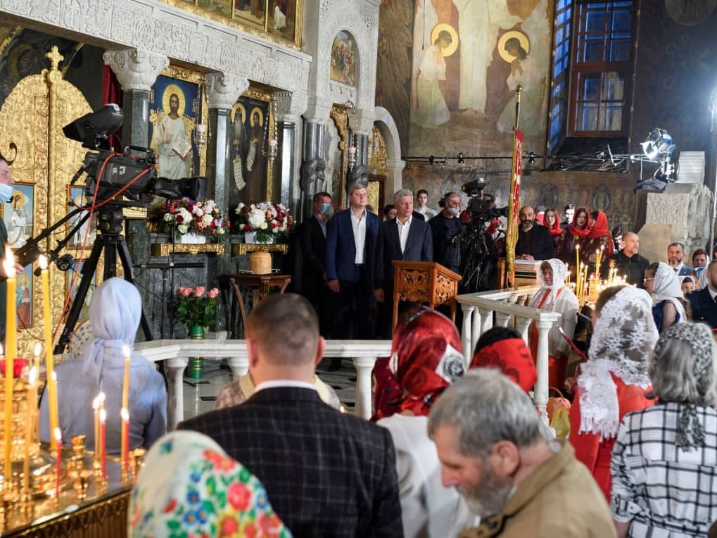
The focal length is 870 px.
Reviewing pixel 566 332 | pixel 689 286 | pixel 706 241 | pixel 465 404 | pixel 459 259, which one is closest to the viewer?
pixel 465 404

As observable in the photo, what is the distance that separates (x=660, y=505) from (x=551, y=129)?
16.9 metres

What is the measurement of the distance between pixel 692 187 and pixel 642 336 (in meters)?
12.4

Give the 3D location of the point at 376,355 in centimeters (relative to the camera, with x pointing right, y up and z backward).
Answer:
(9, -42, -422)

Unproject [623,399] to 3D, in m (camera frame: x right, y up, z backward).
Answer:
(1.06, -0.52, -3.49)

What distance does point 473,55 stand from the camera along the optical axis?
1855 cm

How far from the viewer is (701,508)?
2.53m

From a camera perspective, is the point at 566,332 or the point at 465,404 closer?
the point at 465,404

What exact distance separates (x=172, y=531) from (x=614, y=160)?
18.3 meters

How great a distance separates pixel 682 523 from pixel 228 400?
1389 mm

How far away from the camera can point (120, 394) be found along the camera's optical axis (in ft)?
9.48

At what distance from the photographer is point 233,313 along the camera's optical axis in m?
9.75

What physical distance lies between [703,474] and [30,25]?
6.48 meters

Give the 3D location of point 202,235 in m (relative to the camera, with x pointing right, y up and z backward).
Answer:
(-1.65, 0.35, -9.09)

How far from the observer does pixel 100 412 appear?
2.16m

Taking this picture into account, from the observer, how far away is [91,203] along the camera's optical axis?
4.54 metres

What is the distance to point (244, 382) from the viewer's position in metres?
2.69

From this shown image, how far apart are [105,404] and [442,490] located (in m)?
1.20

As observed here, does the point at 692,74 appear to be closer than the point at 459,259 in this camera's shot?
No

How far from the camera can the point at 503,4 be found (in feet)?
60.5

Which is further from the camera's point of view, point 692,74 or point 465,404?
point 692,74

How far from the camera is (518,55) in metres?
18.5

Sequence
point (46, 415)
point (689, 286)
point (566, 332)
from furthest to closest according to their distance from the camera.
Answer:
point (689, 286) → point (566, 332) → point (46, 415)
